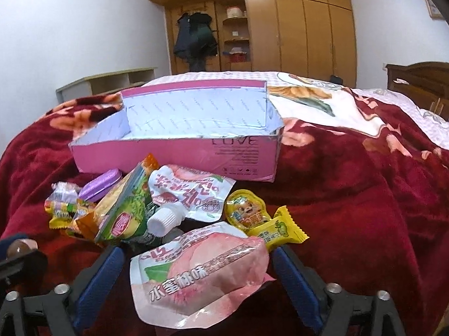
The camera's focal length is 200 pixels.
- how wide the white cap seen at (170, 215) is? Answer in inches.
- 0.7 in
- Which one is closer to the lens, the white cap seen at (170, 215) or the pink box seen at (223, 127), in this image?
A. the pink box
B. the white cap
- B. the white cap
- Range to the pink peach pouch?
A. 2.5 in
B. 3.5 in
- B. 3.5 in
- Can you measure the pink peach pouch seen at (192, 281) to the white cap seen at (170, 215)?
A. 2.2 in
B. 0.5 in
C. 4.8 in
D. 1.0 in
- A. 2.2 in
